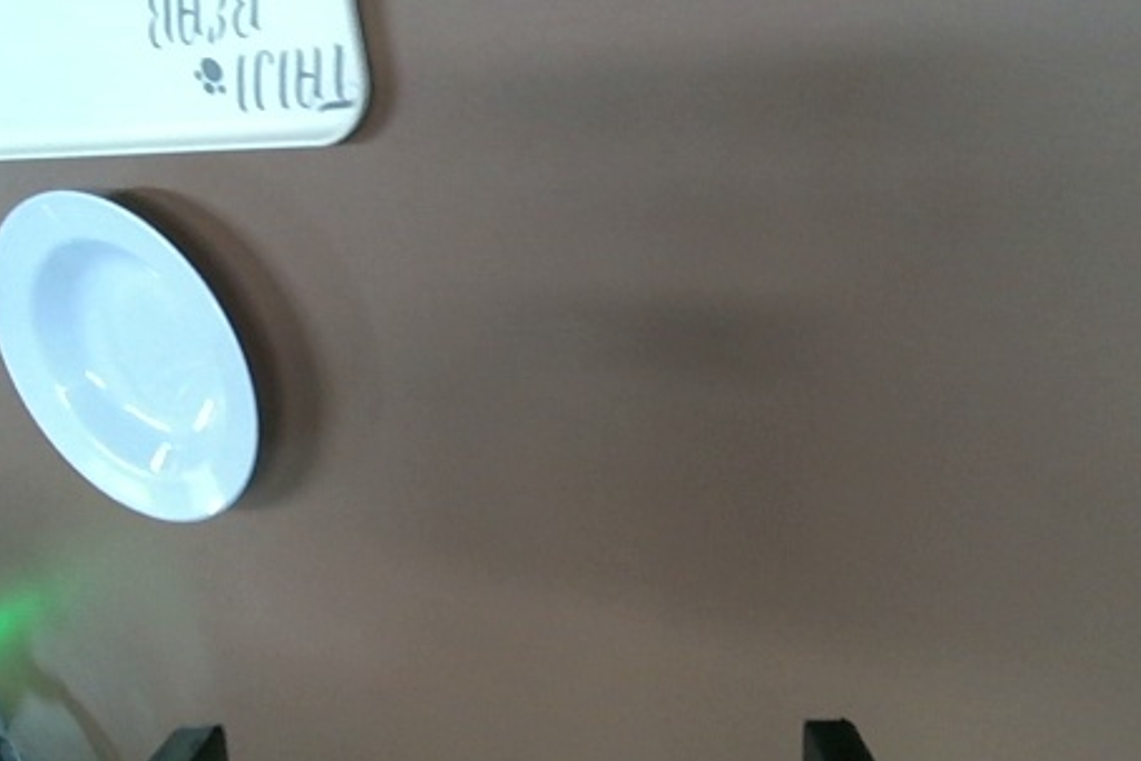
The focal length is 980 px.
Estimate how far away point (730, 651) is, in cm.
52.4
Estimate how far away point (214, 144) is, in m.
0.537
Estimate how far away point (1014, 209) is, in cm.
37.6
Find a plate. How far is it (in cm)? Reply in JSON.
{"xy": [116, 340], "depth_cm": 63.7}
